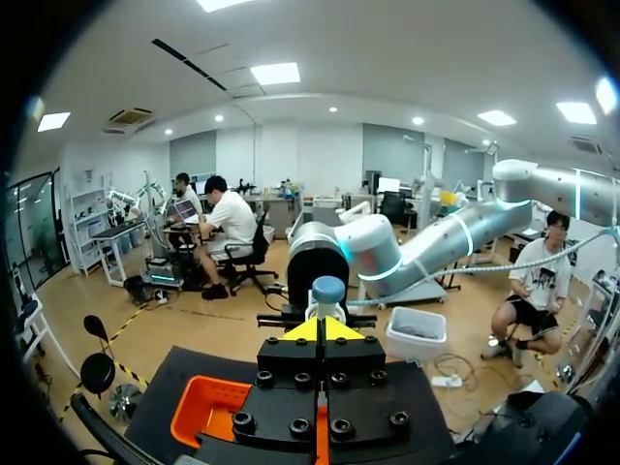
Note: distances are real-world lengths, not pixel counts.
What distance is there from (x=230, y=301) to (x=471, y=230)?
2.063m

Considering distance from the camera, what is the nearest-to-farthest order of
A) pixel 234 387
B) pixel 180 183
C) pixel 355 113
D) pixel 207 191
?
pixel 234 387
pixel 207 191
pixel 180 183
pixel 355 113

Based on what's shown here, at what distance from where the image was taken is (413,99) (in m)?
2.618

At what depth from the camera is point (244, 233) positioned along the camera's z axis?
1.871 metres

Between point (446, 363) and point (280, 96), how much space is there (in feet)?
13.074

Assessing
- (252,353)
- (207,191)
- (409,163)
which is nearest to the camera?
(252,353)

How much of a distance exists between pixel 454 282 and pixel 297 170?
4.019 metres

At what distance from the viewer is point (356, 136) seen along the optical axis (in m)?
4.491

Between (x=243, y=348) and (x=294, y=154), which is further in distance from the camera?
(x=294, y=154)

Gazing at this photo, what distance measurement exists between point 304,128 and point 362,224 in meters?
4.831

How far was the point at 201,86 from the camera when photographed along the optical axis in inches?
75.84

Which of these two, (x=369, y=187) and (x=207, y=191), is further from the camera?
(x=369, y=187)

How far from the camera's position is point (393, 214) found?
358.8 cm

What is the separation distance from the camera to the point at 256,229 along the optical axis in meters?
1.967

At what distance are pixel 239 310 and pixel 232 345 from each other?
1.518 feet

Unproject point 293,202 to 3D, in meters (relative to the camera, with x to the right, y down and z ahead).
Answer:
(-0.471, -0.699, 3.607)

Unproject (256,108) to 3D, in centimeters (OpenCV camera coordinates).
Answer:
(-117.4, -249.3, 309.8)

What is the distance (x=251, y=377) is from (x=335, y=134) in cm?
503.4

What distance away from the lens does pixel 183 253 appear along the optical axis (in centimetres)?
209.8

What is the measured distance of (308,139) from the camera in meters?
4.466

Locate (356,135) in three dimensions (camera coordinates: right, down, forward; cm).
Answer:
(91.4, -261.5, 448.7)

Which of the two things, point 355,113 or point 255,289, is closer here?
point 255,289

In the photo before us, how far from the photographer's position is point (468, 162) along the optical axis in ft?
15.137
